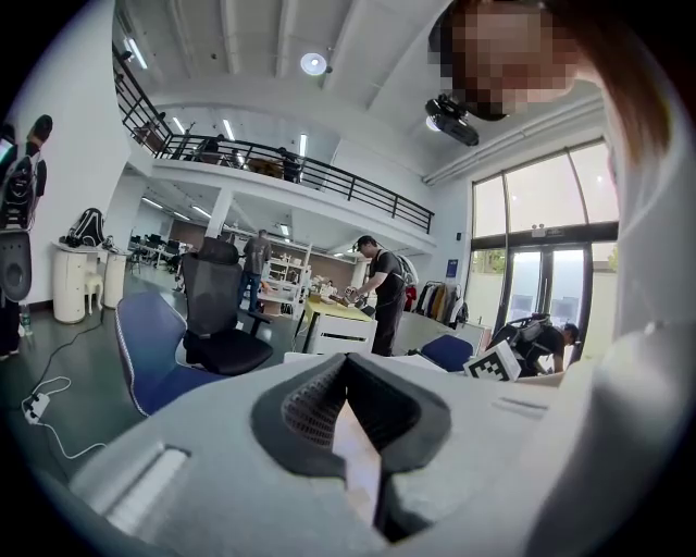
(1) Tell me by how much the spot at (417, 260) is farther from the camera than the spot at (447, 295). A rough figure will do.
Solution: Looks like 5 ft.
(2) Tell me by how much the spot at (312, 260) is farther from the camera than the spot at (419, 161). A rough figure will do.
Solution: Looks like 10 ft.
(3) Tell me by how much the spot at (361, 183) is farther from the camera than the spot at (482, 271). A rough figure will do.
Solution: Looks like 3 ft.
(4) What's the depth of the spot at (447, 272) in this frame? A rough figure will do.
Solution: I'd say 12 ft.
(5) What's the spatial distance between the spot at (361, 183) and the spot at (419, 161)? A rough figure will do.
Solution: Somewhere around 7 ft.
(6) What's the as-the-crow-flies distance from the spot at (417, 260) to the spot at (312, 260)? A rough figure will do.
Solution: They're about 15 ft apart.
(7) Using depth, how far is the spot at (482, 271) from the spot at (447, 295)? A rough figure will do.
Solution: About 3 ft, straight-line.
